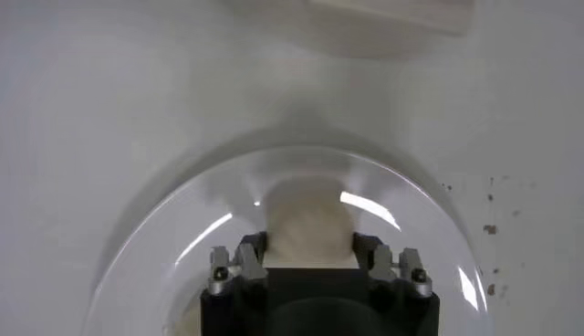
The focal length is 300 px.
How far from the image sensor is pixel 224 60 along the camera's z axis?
0.25 metres

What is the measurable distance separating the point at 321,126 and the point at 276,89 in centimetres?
5.0

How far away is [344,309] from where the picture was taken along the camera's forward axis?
0.430 ft

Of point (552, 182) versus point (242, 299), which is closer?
point (242, 299)

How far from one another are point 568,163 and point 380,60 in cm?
21.6

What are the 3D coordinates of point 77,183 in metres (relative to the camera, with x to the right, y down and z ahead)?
(-0.170, 0.011, 0.230)

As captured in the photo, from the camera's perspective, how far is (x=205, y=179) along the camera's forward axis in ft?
0.71

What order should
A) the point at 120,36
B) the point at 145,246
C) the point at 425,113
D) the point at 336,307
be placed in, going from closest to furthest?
the point at 336,307, the point at 145,246, the point at 120,36, the point at 425,113

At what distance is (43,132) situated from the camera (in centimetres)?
22.8

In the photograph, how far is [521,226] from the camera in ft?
0.93

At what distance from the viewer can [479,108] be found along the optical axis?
0.28m

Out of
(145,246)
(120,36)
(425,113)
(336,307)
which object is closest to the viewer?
(336,307)

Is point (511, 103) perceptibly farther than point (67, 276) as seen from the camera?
Yes

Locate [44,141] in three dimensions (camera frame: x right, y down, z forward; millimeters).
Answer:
(-194, -21, 228)

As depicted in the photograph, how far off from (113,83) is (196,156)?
3.42 inches

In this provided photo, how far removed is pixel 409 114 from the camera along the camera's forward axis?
27.1 cm

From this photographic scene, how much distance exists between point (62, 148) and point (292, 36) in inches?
8.09

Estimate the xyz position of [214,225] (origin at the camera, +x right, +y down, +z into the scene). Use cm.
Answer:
(-6.2, 4.3, 22.9)

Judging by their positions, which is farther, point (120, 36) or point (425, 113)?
point (425, 113)

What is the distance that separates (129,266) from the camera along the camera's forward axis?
0.21m

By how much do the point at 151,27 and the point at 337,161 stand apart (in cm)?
18.5

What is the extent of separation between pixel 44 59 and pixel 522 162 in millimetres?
425

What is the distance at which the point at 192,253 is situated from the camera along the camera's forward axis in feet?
0.75
